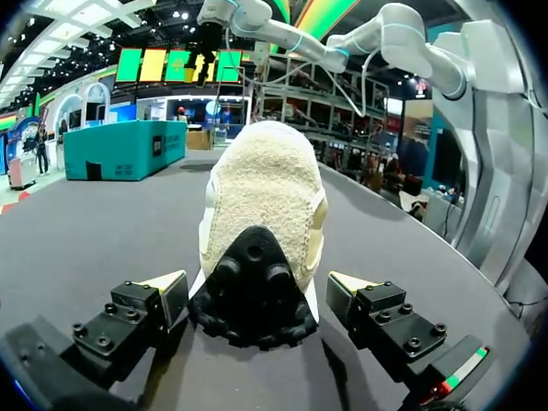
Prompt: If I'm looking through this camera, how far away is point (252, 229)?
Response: 2.9 in.

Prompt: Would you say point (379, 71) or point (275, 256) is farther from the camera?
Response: Point (379, 71).

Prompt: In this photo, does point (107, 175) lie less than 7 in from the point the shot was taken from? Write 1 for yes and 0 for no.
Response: 0

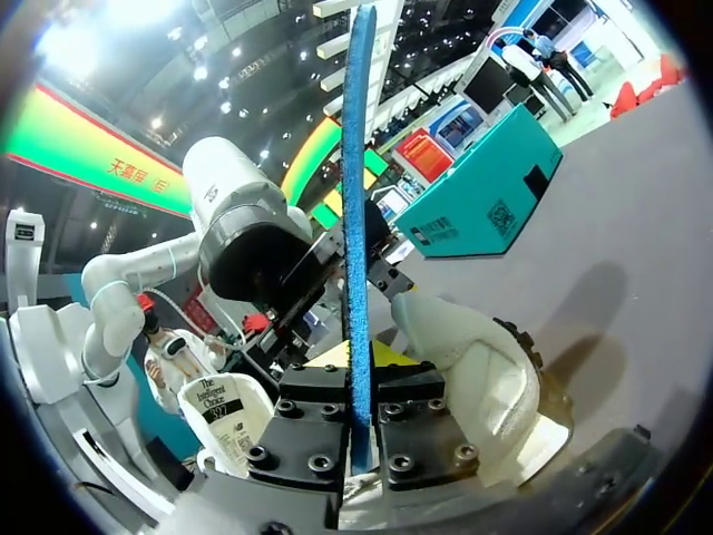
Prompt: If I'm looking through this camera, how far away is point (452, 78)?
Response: 256.2 in.

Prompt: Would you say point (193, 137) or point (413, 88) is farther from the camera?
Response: Point (413, 88).

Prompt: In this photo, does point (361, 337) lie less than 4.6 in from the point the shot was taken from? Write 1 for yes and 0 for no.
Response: 1

